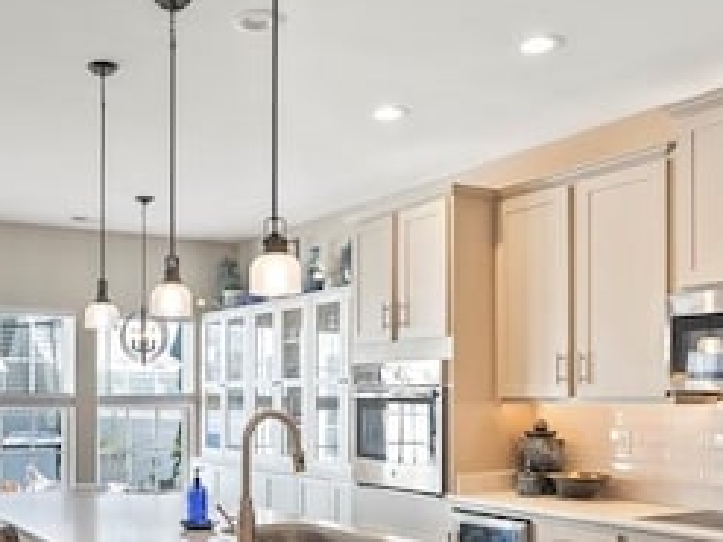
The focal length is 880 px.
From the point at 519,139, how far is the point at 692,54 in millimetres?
1167

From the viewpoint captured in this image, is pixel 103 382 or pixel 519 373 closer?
pixel 519 373

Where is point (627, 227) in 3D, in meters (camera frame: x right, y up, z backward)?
(1.13, 0.16, -4.14)

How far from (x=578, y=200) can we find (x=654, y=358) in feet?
2.78

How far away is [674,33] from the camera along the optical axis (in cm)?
358

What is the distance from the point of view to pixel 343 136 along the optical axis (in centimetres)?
470

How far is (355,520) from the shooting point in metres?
5.00

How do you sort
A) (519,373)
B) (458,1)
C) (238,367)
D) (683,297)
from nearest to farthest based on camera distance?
(458,1), (683,297), (519,373), (238,367)

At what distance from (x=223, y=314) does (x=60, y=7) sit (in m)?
3.83

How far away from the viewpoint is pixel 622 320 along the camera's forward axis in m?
4.11

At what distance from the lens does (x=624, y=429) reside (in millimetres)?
4408

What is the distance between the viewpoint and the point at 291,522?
3028 mm

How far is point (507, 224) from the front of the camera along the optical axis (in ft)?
15.6

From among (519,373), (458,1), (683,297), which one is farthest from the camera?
(519,373)

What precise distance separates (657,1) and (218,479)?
4.50 meters

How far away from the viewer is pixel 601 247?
4.24 meters

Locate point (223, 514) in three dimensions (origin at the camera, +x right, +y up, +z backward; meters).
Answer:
(-0.50, -0.89, -3.11)

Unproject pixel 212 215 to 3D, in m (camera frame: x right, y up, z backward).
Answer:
(-1.10, 0.38, -6.42)

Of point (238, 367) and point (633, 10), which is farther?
point (238, 367)

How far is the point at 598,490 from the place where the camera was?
14.3 ft

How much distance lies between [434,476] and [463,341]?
694 mm

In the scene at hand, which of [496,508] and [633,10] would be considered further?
[496,508]

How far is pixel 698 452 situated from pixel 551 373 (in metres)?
0.71
